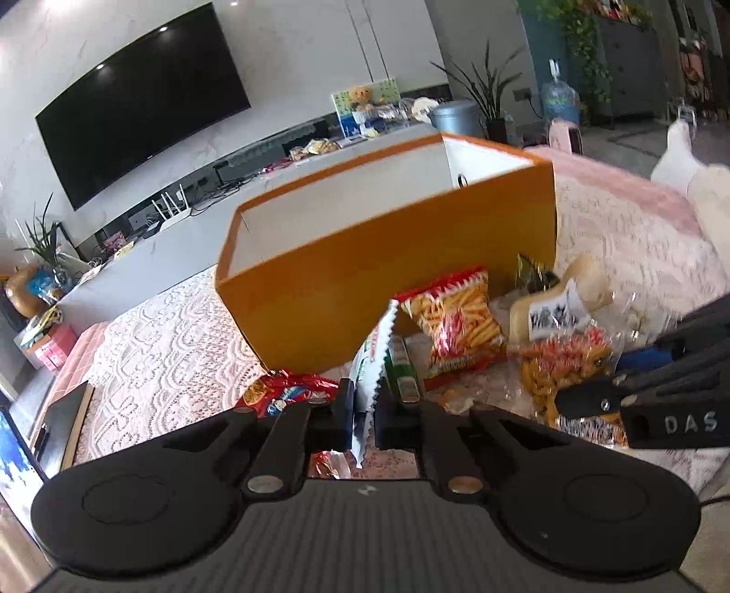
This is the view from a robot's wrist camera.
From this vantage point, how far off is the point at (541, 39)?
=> 1.63 m.
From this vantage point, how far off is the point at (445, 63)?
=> 1.68 m.
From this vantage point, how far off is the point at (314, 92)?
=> 1.61 m.
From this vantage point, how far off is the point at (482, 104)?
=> 1.74 m.
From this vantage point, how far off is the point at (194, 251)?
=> 1.64 m.
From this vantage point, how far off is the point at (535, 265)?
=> 0.26 m.
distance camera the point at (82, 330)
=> 1.61 m.
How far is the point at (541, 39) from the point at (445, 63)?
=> 0.87 m.
